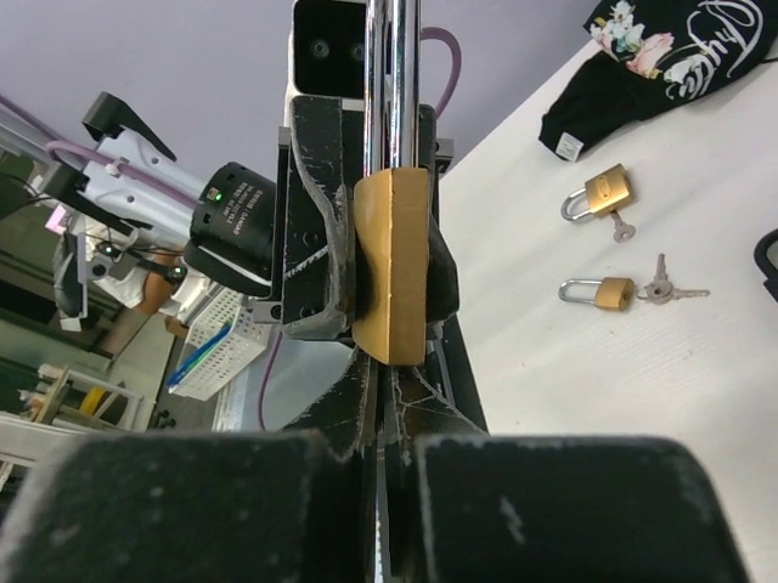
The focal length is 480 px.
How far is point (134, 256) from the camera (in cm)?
88.3
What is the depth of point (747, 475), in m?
0.30
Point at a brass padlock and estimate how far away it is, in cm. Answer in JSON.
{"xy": [614, 294], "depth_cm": 41.5}
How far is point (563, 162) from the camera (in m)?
0.56
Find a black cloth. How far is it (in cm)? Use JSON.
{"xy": [671, 54], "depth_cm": 43.8}
